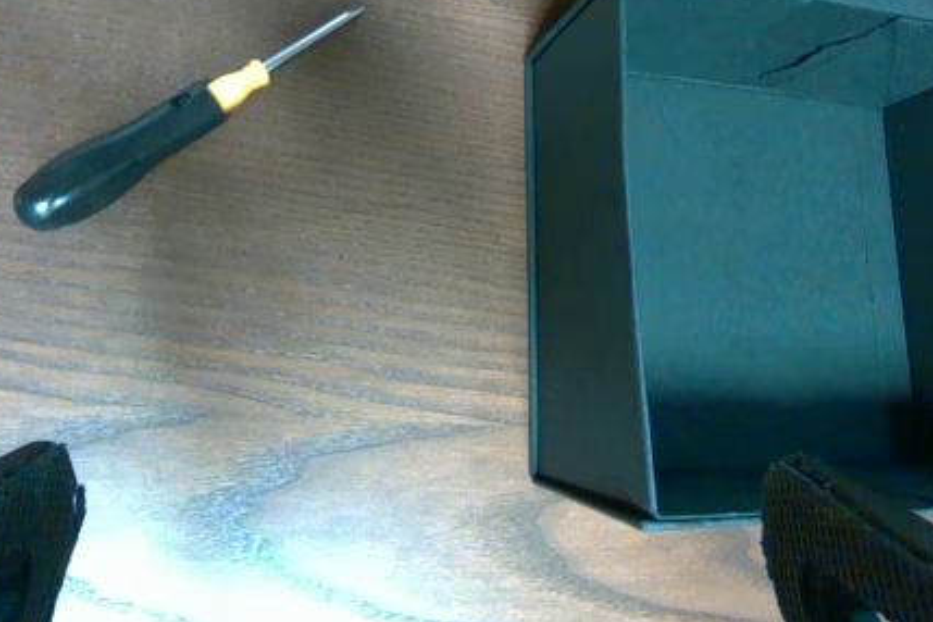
Should the hand be moved left or right to match up with the screwdriver at (79, 183)?
=> left
In the approach direction, what's the distance between the fingertips and the screwdriver at (79, 183)?
=> 152 mm
